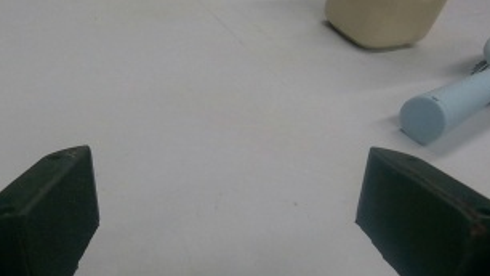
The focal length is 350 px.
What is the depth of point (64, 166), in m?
0.087
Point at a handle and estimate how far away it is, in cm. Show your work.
Position in the image: (436, 111)
Edges: (449, 85), (466, 118)
Size in the image = sqrt((466 - 449)**2 + (118 - 85)**2) = 37 px
Physical size ~ 2.4 cm
Depth = focal length * physical size / size in the image = 350 * 2.4 / 37 = 22.7 cm
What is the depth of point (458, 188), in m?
0.078
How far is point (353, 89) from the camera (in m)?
0.264
